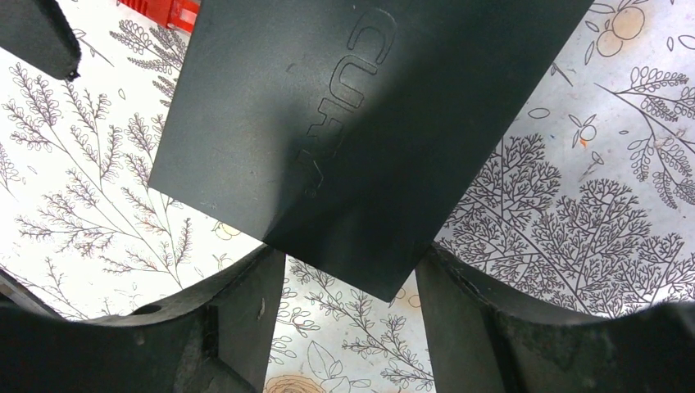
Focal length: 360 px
Operator: What's the approach distance from the fingertips to the red plug at x=170, y=18?
Robot: ~3.7 centimeters
Operator: I'm aiming for the red plug at x=170, y=18: left or right from here?
Robot: left
